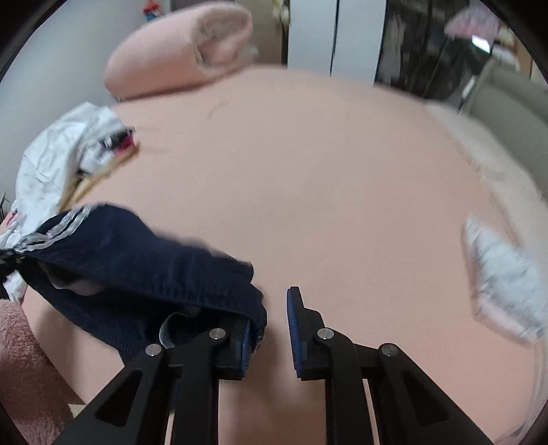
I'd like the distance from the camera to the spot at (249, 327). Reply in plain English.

That's 8.9 cm.

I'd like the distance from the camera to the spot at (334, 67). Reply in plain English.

That's 126.2 cm.

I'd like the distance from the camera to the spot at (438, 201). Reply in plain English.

That's 25.3 cm.

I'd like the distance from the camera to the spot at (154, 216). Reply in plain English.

That's 23.3 cm.

